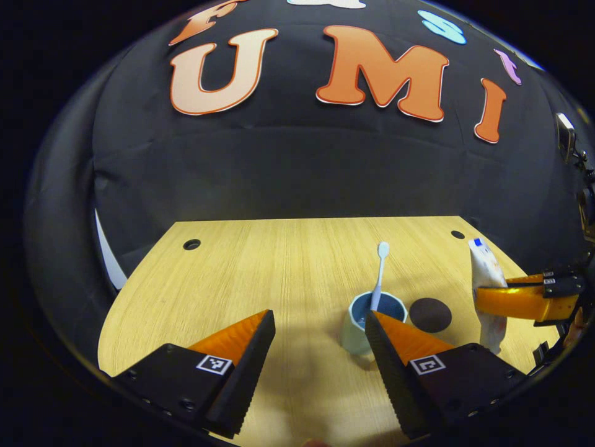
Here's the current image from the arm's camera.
**Question:** Looking at this photo, what's the depth of the point at x=308, y=174, in cm? Digits only.
**Answer:** 50.9

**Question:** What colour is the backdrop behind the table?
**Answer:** Black or very dark grey

**Question:** I need to know which of the point at x=197, y=172 and the point at x=273, y=290 is farther from the camera.
**Answer:** point at x=197, y=172

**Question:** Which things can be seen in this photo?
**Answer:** A wooden table, a cup holding a toothbrush, a white tube, a dark round disc, gripper fingers and large letters on a dark backdrop are in view.

**Question:** How much greater is the camera distance to the point at x=426, y=244 than to the dark coaster at x=430, y=314, in cm? Digits only.
**Answer:** 18.5

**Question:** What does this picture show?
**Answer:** A gripper's view of a wooden table where a toothbrush stands in a cup while another gripper holds a white tube, with big letters on a dark backdrop behind.

**Question:** I'd like the distance from the camera to the light wooden desktop at x=271, y=267. [cm] Digits only.
**Answer:** 42.8

